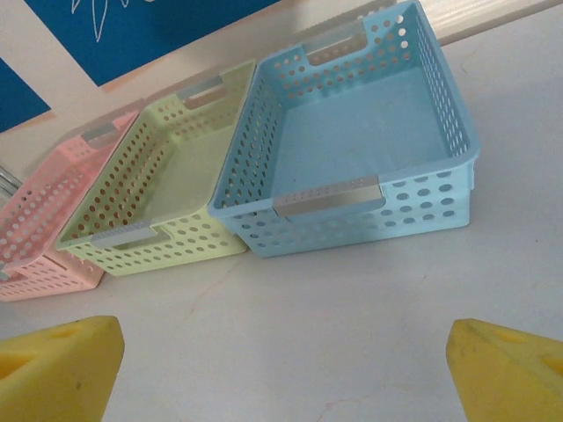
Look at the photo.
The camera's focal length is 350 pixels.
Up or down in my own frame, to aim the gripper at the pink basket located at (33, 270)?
down
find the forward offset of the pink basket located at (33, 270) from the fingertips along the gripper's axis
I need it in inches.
approximately 9.8 inches
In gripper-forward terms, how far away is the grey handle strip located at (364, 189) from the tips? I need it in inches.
approximately 5.8 inches
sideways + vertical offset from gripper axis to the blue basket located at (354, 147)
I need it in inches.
right by 3.2 inches, down by 1.6 inches
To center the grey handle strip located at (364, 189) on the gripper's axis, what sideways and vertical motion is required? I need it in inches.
right by 2.2 inches, down by 0.8 inches
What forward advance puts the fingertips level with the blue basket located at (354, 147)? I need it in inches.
approximately 12.5 inches
